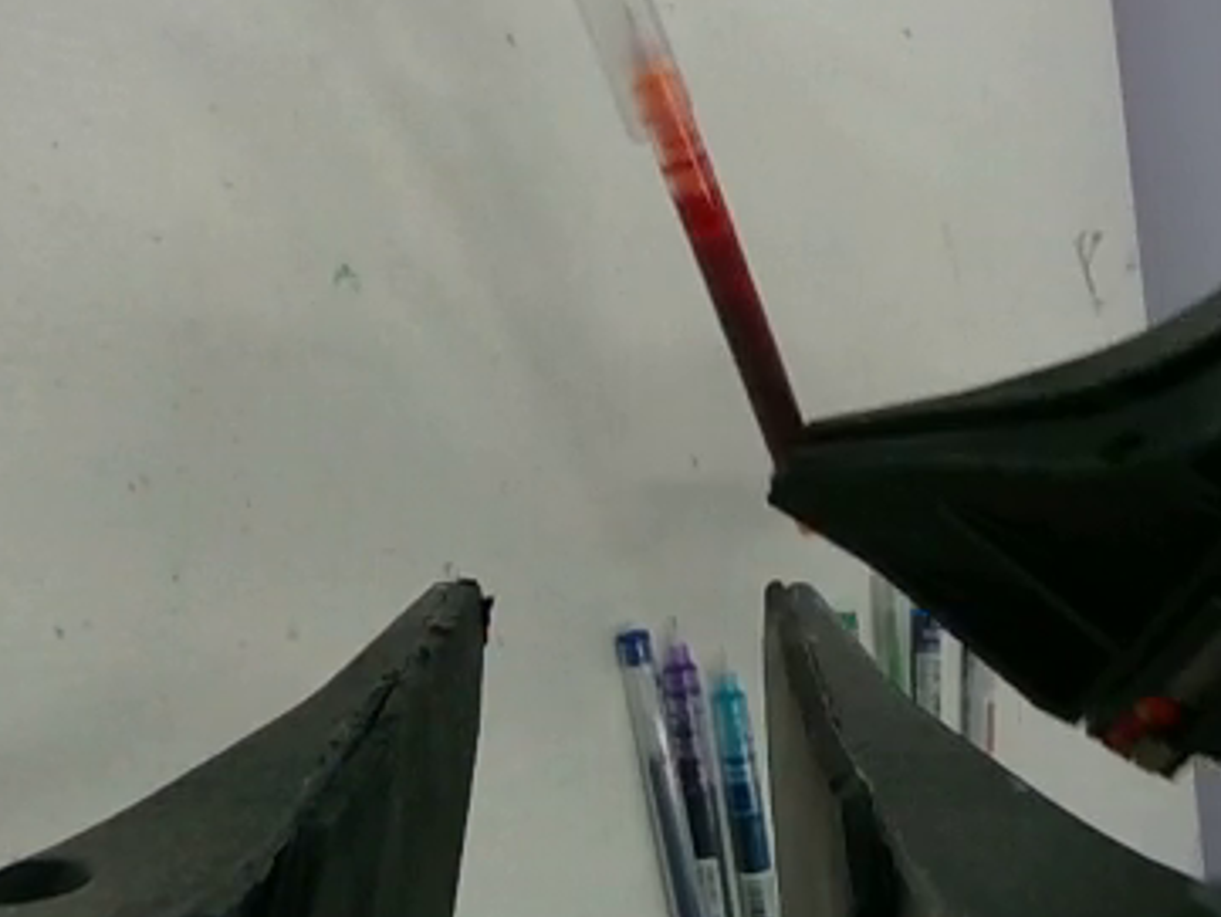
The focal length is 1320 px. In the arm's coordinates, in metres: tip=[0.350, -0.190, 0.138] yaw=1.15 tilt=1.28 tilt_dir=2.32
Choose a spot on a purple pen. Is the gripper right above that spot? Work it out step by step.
Purple pen: pixel (681, 675)
Where the gripper would land: (49, 632)
Gap right in the picture: about 0.175 m
Gap up in the picture: about -0.005 m
Picture right, in the arm's axes = (cos(yaw), sin(yaw)) = (cos(1.15), sin(1.15)) = (0.408, 0.913)
Picture up, in the arm's axes = (-sin(yaw), cos(yaw)) = (-0.913, 0.408)
Move = gap right * picture right + gap up * picture up = 0.175 * (0.408, 0.913) + (-0.005) * (-0.913, 0.408) = (0.076, 0.158) m
New position = tip + move = (0.350, -0.190) + (0.076, 0.158) = (0.426, -0.032) m
Length of the move = sqrt(0.076^2 + 0.158^2) = 0.175 m
Lined up (within 0.02 m)? 0.175 >= 0.02, so no
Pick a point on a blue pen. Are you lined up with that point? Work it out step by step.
Blue pen: pixel (735, 725)
Where the gripper would land: (49, 632)
Gap right in the picture: about 0.201 m
Gap up in the picture: about -0.018 m
Picture right, in the arm's axes = (cos(yaw), sin(yaw)) = (cos(1.15), sin(1.15)) = (0.408, 0.913)
Picture up, in the arm's axes = (-sin(yaw), cos(yaw)) = (-0.913, 0.408)
Move = gap right * picture right + gap up * picture up = 0.201 * (0.408, 0.913) + (-0.018) * (-0.913, 0.408) = (0.098, 0.176) m
New position = tip + move = (0.350, -0.190) + (0.098, 0.176) = (0.448, -0.014) m
Length of the move = sqrt(0.098^2 + 0.176^2) = 0.201 m
Lined up (within 0.02 m)? 0.201 >= 0.02, so no
